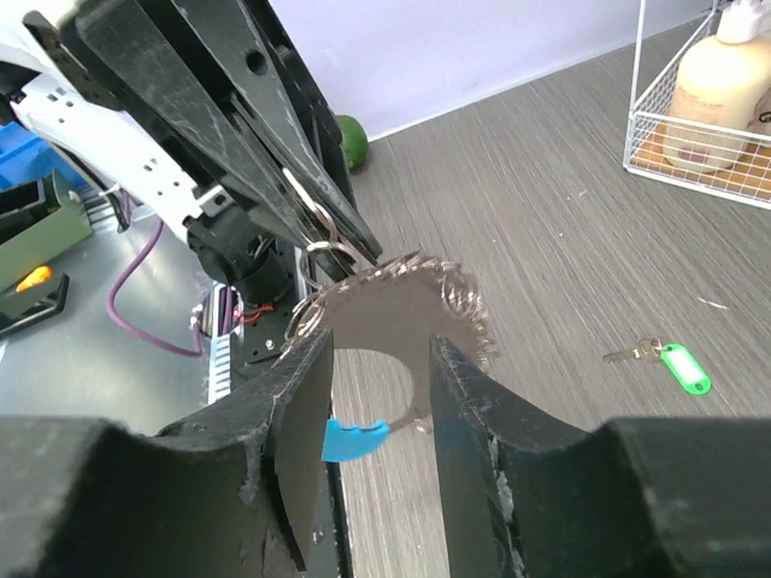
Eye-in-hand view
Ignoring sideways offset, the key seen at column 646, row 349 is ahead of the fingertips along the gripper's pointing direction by 14.5 centimeters.
